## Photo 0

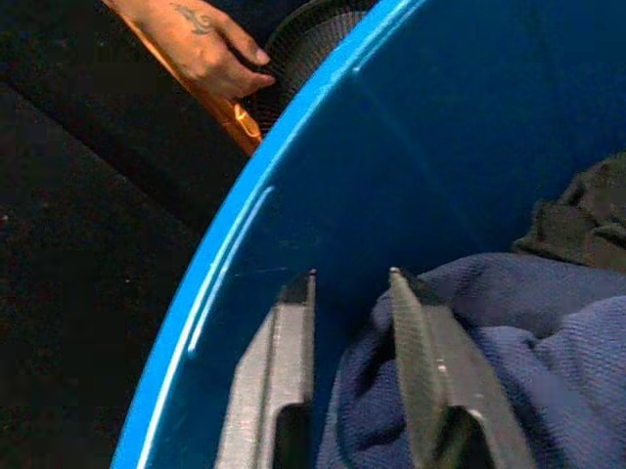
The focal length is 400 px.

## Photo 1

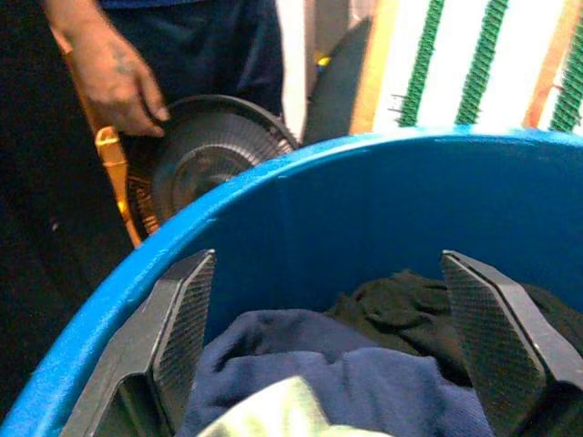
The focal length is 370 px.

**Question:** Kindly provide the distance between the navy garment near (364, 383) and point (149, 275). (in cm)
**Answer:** about 9.9 centimetres

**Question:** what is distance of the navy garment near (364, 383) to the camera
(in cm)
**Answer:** about 15.4 centimetres

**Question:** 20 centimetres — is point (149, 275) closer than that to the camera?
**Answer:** yes

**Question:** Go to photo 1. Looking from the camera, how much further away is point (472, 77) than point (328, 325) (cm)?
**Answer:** about 6.8 centimetres

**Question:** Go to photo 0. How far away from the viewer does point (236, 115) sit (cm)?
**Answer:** about 54.9 centimetres

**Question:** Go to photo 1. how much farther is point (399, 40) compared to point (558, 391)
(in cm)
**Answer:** about 22.7 centimetres

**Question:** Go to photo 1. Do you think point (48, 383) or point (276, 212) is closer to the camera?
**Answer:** point (48, 383)

